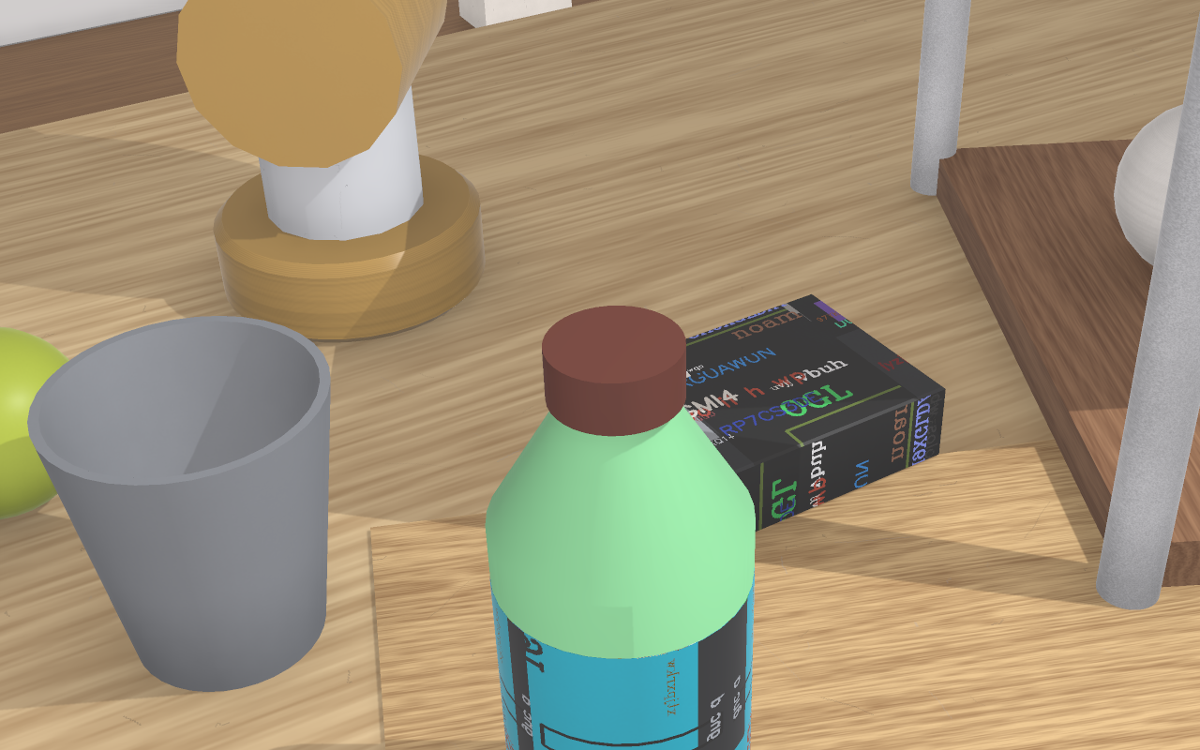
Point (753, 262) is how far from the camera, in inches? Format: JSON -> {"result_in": 25.9}
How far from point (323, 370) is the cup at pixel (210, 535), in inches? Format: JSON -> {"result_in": 2.2}
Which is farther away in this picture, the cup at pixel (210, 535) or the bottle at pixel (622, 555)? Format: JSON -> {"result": "cup"}
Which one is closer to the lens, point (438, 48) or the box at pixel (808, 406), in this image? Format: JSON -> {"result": "box at pixel (808, 406)"}
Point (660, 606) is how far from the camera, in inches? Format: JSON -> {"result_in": 13.1}
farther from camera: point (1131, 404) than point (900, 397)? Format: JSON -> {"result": false}
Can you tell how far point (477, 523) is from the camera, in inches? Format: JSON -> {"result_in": 20.5}
